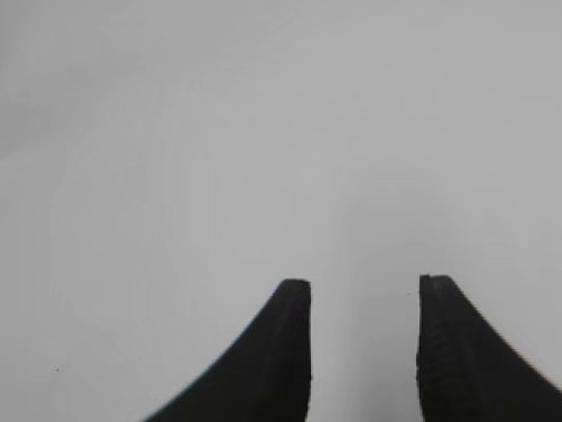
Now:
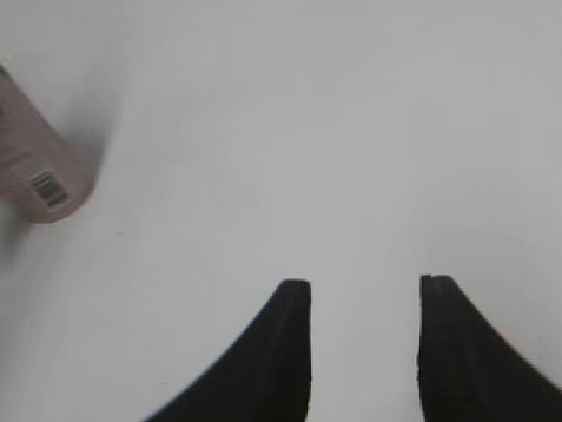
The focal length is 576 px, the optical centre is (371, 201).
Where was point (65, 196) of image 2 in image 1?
out of view
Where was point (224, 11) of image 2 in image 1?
out of view
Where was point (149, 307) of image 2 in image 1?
[25, 286]
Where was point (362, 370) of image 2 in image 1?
hidden
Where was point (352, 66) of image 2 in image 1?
[253, 37]
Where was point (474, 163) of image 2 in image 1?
[375, 137]
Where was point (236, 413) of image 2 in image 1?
on the gripper
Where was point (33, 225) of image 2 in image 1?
out of view
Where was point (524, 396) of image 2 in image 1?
on the gripper
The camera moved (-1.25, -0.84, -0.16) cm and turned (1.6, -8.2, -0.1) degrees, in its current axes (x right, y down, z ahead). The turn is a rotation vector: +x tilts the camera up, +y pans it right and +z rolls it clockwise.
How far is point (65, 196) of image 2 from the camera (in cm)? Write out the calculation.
Match in image 1: out of view, so can't triangulate
Estimated depth ≈ 45.7 cm
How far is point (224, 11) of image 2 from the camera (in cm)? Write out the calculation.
Match in image 1: out of view, so can't triangulate
Estimated depth ≈ 61.6 cm
